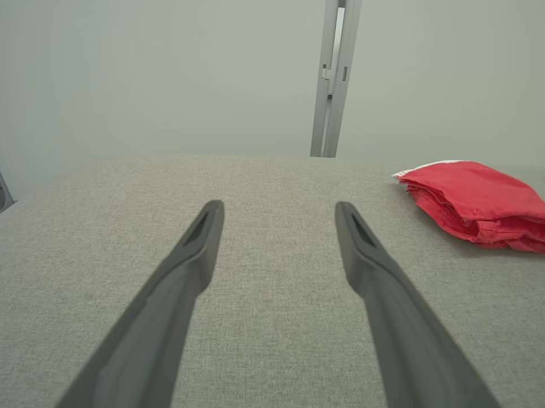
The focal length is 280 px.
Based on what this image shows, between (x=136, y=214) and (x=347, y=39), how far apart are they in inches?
25.89

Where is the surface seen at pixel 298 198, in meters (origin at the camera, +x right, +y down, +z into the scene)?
(0.036, -0.008, 0.369)

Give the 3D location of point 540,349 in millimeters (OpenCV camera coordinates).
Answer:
(214, 117, 214)

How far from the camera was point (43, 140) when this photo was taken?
803mm

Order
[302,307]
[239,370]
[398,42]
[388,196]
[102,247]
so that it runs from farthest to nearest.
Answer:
1. [398,42]
2. [388,196]
3. [102,247]
4. [302,307]
5. [239,370]

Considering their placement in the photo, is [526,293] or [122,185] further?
[122,185]

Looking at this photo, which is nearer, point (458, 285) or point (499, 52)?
point (458, 285)

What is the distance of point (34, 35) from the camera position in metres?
0.657

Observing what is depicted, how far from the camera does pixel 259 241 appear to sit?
0.298m

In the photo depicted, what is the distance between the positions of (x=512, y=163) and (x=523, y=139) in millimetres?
83

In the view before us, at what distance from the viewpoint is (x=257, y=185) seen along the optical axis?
400mm

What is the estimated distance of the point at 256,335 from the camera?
216 mm

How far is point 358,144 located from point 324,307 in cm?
68.6

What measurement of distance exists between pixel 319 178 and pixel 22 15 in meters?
0.845

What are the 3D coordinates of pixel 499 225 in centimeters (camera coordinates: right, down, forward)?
(23.2, 2.2, 27.7)

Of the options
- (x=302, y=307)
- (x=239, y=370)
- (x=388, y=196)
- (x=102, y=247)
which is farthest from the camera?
(x=388, y=196)

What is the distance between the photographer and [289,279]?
25.9 cm

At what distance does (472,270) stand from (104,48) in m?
0.887

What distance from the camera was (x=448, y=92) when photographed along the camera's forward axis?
0.754 metres

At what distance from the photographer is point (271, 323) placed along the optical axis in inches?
8.84

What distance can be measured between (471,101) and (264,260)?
836 millimetres

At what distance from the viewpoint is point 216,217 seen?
9.5 centimetres

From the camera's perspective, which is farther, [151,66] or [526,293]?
[151,66]
